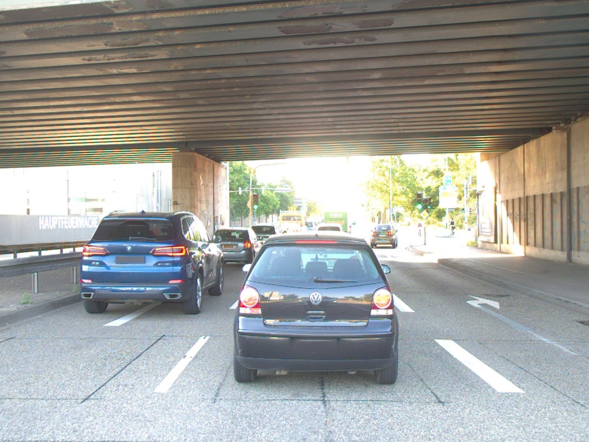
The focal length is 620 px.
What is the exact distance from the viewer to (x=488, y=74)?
15.7 metres

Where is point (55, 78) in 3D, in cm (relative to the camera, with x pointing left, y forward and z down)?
(592, 1539, -337)

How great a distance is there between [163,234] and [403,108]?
40.5ft

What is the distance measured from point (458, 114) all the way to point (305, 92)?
641 cm

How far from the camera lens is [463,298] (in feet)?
44.3

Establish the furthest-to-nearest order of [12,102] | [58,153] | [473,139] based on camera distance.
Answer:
[58,153], [473,139], [12,102]

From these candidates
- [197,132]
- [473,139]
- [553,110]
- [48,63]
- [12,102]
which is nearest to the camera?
[48,63]

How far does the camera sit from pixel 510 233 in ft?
94.6

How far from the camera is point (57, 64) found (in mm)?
14098

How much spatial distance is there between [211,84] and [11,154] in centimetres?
2058

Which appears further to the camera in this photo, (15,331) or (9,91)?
(9,91)

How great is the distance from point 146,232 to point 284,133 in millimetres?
16379

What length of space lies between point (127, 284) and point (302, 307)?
5116 mm

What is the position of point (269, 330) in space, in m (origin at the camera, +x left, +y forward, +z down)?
(0.23, 5.55, 0.94)

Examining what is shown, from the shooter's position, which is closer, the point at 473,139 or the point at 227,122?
the point at 227,122

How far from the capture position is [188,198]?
2964 centimetres

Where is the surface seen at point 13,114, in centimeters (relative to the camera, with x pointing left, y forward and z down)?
(914, 2031, -330)

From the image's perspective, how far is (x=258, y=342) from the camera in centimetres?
548

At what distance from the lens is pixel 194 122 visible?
22495 mm

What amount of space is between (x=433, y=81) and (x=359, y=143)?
13.4m

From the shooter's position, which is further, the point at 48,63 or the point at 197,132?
the point at 197,132

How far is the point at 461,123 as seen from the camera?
23917 mm

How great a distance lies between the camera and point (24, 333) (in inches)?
350
